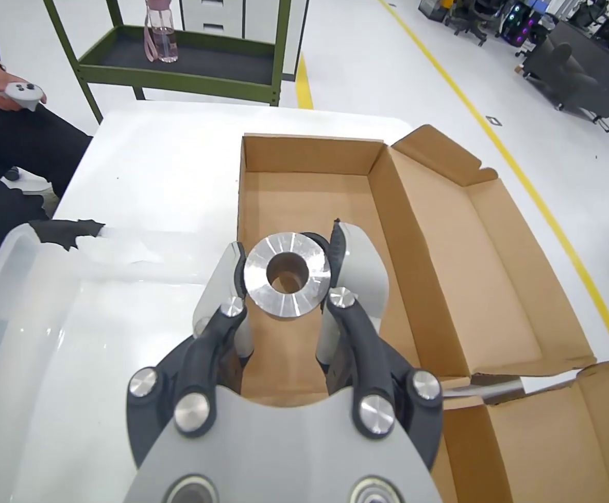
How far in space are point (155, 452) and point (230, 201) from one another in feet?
1.097

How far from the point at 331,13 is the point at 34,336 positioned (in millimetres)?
3439

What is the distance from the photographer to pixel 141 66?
77.3 centimetres

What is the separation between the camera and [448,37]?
8.647 feet

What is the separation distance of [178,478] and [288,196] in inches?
13.56

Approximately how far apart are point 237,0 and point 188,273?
5.598ft

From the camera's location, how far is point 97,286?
0.271 metres

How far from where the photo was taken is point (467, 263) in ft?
1.004

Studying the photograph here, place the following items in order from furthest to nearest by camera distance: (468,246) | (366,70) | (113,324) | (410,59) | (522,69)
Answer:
(522,69) > (410,59) > (366,70) > (468,246) > (113,324)

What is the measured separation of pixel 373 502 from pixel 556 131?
10.016 feet

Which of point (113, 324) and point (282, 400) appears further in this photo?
point (113, 324)

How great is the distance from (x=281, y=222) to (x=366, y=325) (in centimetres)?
27.5

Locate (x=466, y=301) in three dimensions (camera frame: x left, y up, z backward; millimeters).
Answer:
(-174, -54, -265)

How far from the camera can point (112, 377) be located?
235 millimetres

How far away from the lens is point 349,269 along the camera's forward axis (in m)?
0.103

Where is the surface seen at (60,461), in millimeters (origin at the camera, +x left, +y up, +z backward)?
(221, -191, -195)

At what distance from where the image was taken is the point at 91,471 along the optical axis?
0.648ft

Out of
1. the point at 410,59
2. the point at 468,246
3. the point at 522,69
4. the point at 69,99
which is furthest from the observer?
the point at 522,69

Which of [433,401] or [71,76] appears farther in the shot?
[71,76]

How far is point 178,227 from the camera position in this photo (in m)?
0.323

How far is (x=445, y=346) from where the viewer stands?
24.8cm

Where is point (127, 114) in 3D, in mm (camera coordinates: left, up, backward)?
(316, 243, -407)

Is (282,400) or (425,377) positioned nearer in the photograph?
(425,377)
